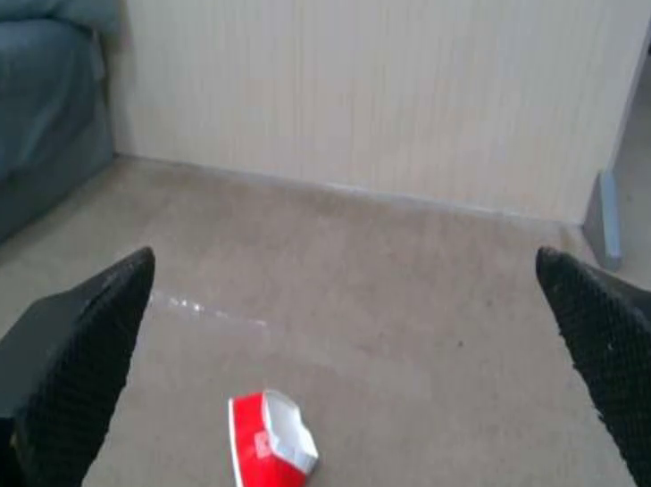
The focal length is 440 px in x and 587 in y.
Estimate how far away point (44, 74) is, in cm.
94.2
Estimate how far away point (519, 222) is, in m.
1.004
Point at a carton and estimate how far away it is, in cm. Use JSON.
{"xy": [270, 458], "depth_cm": 53.7}
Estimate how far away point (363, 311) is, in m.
0.782
